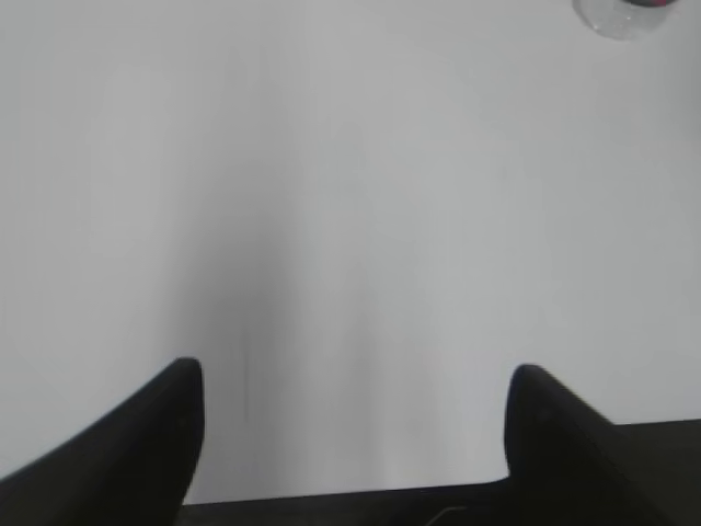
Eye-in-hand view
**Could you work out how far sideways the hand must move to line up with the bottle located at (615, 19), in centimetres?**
18.6 to the right

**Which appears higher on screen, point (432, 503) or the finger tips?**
the finger tips

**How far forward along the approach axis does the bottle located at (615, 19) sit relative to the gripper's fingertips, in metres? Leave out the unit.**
0.329

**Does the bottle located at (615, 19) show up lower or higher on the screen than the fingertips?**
higher

